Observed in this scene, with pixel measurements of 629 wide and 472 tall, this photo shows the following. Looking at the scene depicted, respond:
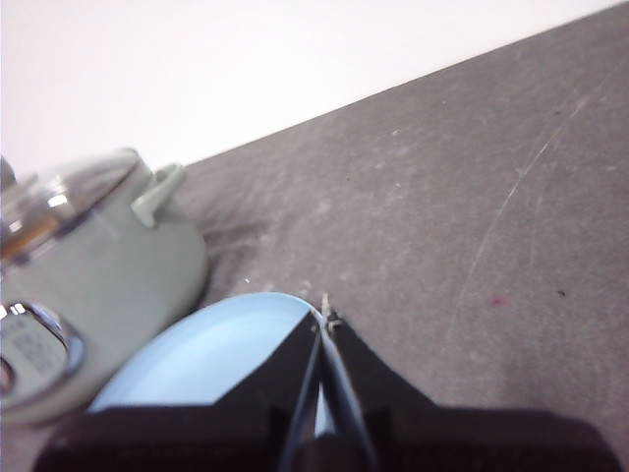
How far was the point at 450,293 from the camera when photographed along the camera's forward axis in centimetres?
30.8

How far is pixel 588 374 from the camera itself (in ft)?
0.735

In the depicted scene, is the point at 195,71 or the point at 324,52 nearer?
the point at 324,52

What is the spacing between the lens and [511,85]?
54.3 centimetres

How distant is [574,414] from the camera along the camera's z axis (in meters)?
0.211

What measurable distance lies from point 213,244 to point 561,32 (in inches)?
21.71

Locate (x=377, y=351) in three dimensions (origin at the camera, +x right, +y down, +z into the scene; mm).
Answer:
(37, 77, 293)

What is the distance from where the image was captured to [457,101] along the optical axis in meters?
0.574

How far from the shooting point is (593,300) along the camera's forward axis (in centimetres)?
25.7

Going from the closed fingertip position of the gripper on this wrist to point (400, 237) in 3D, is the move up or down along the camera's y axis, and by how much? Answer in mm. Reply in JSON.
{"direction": "up", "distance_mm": 23}

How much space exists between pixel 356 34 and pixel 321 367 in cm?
67.5

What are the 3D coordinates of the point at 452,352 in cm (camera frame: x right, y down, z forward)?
(7.9, 7.1, 26.8)

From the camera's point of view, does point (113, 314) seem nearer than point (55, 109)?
Yes

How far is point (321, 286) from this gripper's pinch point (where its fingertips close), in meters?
0.244

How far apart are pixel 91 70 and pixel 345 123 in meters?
0.478

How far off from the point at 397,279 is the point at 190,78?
0.609 metres

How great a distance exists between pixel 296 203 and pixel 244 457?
1.598 ft

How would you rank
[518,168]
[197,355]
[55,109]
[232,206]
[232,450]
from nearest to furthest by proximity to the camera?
[232,450], [197,355], [518,168], [232,206], [55,109]

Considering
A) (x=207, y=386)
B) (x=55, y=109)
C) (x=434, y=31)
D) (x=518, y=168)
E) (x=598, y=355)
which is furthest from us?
(x=55, y=109)

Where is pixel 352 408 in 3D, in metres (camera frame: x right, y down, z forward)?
(0.005, 0.032, 0.081)

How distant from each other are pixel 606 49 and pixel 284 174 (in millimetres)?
420

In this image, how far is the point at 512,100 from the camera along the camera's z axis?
0.509 m

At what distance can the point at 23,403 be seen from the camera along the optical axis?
0.330 meters

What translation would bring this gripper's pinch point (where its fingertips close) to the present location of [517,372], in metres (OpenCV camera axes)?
(0.106, 0.049, 0.107)

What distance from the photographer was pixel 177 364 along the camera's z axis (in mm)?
357

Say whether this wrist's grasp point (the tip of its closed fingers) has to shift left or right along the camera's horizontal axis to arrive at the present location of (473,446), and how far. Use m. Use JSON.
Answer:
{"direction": "right", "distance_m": 0.018}

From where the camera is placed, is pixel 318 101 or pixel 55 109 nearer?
pixel 318 101
